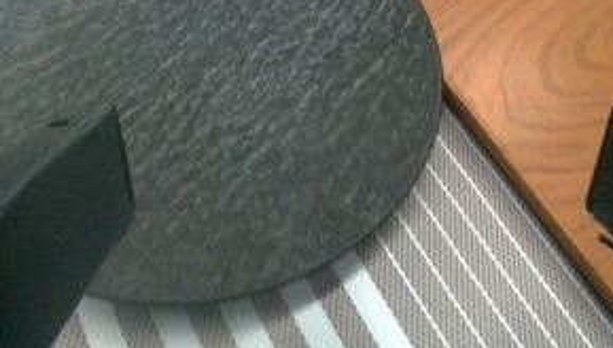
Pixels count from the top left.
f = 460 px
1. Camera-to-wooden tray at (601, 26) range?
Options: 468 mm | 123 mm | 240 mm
240 mm
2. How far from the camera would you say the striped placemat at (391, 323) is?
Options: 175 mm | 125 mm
175 mm
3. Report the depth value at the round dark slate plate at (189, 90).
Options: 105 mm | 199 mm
199 mm
